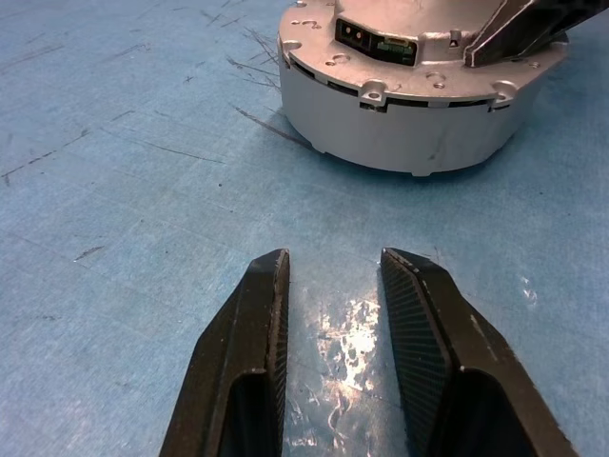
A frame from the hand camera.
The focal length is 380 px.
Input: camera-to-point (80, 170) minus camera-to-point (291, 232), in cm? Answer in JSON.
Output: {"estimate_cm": 2.0}
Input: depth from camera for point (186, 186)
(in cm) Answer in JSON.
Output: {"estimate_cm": 13.0}
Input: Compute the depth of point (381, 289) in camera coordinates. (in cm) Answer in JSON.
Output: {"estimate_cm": 10.2}
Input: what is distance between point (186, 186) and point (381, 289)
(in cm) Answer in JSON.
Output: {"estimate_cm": 7.4}
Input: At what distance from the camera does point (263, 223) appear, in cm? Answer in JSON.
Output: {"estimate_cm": 11.8}
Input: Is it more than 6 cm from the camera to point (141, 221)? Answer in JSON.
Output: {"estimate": true}
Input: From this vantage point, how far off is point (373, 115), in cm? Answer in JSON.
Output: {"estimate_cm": 10.9}
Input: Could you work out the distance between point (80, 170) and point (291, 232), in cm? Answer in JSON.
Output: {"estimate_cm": 8.4}
